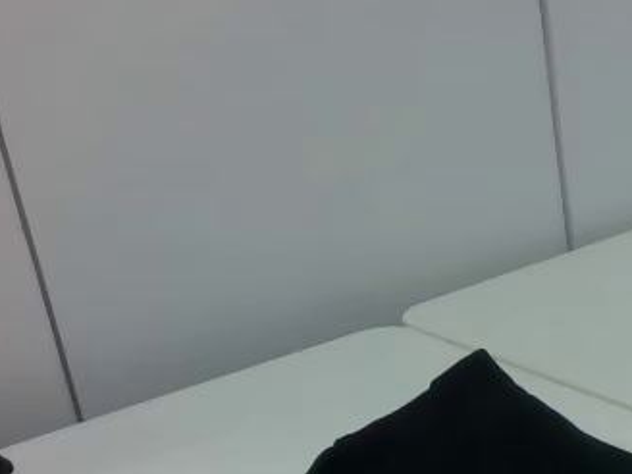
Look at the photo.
<question>Which one is more in the foreground, the spot at pixel (x=353, y=131) or the spot at pixel (x=621, y=447)? Return JSON.</question>
<answer>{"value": "spot at pixel (x=621, y=447)"}</answer>
<question>I'm wondering how far the spot at pixel (x=353, y=131) is from the spot at pixel (x=525, y=438). In cm, please. Return JSON.</question>
<answer>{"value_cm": 33.2}</answer>
<question>Find the real distance, not the image one, between the spot at pixel (x=26, y=29) and the spot at pixel (x=70, y=78). In cm, please. Return JSON.</question>
<answer>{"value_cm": 3.8}</answer>
<question>Answer this for the image: the spot at pixel (x=525, y=438) closer to the camera than the spot at pixel (x=442, y=93)? Return JSON.</question>
<answer>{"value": true}</answer>
